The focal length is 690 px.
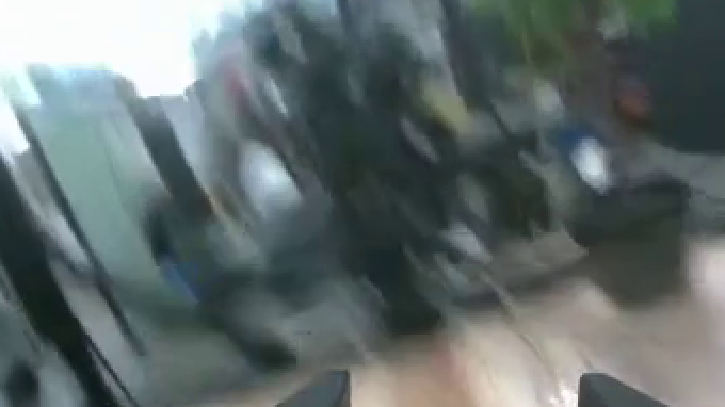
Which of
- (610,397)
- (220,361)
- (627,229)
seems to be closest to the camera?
(610,397)

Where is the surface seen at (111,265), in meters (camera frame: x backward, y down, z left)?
(-0.848, 0.076, 0.300)

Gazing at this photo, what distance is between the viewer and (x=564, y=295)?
73.2 cm

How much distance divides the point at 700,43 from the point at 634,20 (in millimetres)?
2591

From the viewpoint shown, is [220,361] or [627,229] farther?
[220,361]

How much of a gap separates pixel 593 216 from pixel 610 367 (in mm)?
146

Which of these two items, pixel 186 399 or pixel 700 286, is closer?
pixel 700 286

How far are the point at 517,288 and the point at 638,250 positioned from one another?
0.20 m

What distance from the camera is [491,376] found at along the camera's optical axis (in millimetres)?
596

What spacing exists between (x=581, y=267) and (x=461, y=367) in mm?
239

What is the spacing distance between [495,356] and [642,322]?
5.34 inches

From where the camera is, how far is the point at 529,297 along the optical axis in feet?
2.49

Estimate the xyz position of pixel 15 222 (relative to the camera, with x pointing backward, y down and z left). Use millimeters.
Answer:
(-736, 22, 357)

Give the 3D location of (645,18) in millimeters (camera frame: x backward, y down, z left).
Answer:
(-592, -156, -240)

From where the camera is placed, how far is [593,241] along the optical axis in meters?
0.62

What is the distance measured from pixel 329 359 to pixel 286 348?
5.7 centimetres

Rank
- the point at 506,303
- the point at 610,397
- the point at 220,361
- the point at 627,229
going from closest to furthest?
the point at 610,397 → the point at 627,229 → the point at 506,303 → the point at 220,361

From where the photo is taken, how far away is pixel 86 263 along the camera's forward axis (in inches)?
32.35

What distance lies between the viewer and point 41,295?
748 mm

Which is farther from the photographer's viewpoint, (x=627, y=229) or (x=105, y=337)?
(x=105, y=337)

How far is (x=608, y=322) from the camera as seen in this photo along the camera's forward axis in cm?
62.2

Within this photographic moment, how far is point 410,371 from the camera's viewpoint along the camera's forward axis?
670 mm

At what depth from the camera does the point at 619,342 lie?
22.62 inches
